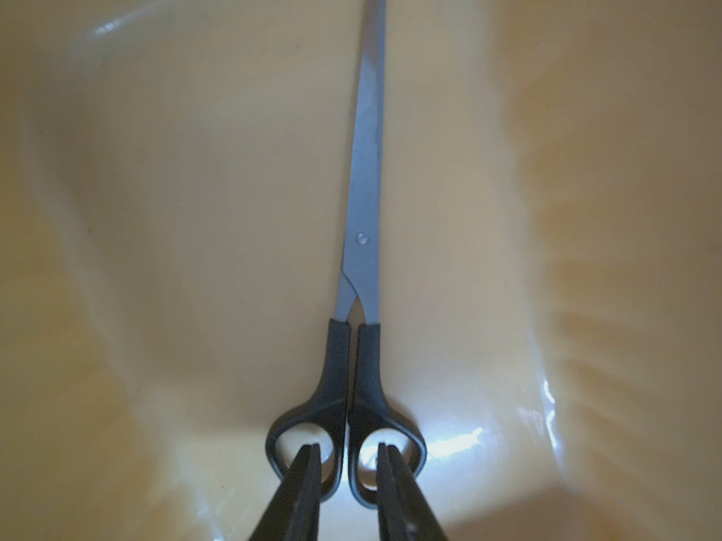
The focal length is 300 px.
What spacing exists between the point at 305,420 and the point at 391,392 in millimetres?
27

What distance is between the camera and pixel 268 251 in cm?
8.7

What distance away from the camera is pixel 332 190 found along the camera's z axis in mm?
94

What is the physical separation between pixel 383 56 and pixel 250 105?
4.1 centimetres

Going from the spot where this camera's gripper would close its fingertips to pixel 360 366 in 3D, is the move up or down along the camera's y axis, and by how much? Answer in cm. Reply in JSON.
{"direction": "up", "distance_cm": 2.7}

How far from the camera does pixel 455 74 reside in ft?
0.300

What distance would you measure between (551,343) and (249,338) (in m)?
0.099

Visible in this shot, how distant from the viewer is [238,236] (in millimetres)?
95

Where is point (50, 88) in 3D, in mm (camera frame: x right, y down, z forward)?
(-90, -49, 87)

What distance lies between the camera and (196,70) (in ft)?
0.290

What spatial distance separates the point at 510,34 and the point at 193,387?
0.444 ft

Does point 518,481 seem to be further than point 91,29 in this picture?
Yes

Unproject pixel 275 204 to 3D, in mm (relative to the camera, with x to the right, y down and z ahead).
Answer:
(-27, -19, 94)

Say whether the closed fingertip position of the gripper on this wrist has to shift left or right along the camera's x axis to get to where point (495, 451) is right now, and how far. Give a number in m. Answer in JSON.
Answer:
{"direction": "right", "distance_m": 0.048}

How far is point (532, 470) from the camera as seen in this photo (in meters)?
0.109

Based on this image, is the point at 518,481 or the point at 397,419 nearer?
the point at 397,419

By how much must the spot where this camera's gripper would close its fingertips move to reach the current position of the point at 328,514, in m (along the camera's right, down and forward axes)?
(-0.009, 0.024, 0.006)

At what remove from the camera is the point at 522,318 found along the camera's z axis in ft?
0.334

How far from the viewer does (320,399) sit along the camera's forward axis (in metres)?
0.088

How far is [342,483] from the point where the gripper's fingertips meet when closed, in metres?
0.012

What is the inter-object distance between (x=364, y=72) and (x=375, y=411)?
9.3 cm

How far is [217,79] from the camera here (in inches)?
3.50

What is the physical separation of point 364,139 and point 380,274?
39 millimetres

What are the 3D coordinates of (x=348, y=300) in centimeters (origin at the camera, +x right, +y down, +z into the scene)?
(-0.4, 0.8, 8.9)

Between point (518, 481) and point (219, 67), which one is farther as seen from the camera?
point (518, 481)
